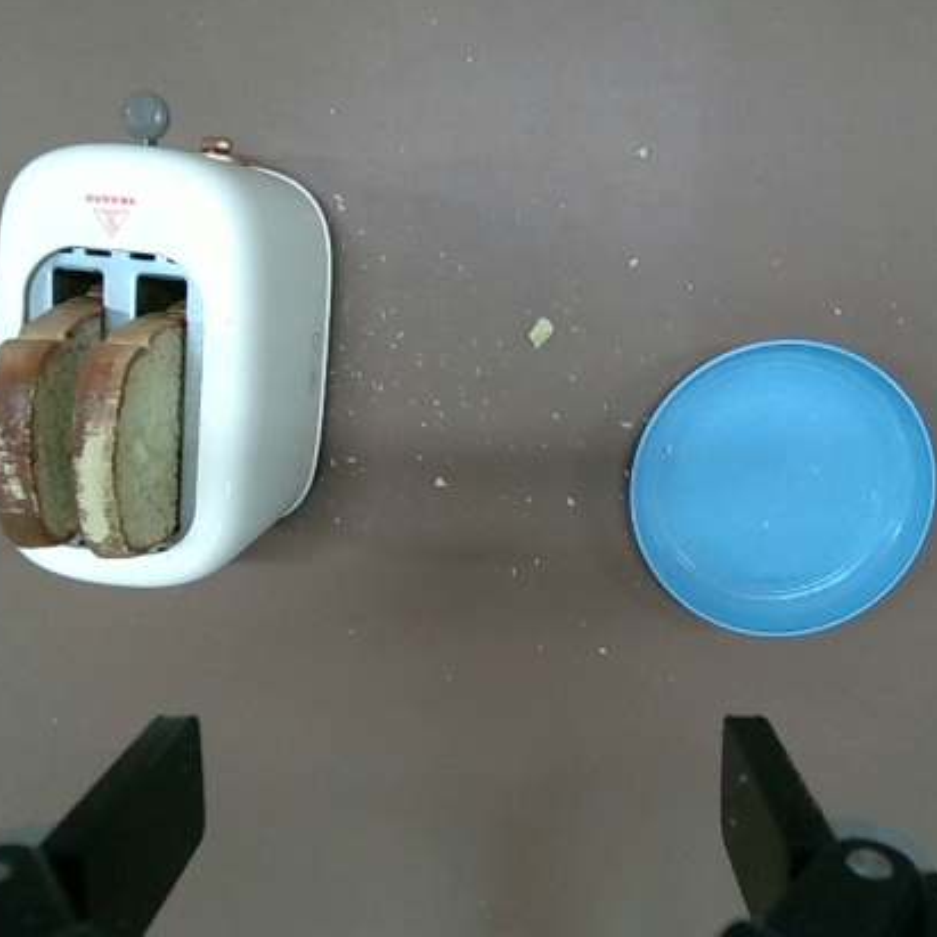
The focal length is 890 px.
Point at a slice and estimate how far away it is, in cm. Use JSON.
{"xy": [35, 365], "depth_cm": 37.3}
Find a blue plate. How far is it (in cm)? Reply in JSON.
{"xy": [783, 479], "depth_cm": 58.8}
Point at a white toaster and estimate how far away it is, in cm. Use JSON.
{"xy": [151, 224], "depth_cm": 41.7}
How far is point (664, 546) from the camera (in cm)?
58.8
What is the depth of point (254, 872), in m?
0.648
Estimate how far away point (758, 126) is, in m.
0.559
